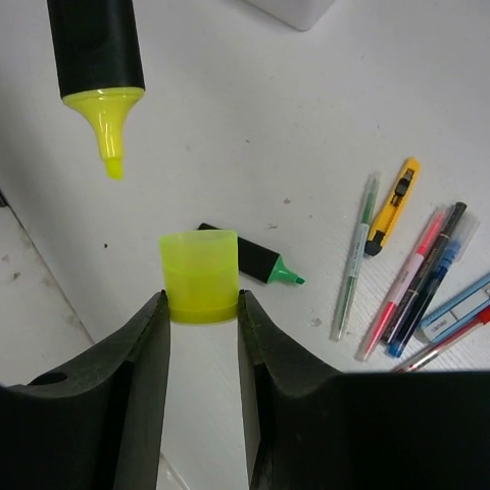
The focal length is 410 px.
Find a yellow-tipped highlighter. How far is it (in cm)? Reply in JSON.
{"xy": [93, 31], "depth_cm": 12.1}
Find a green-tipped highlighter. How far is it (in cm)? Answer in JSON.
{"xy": [259, 262], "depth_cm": 33.3}
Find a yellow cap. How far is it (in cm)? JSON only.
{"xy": [200, 259], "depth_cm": 13.2}
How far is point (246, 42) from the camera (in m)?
0.410
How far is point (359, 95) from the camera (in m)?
0.387
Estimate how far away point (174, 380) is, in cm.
32.7
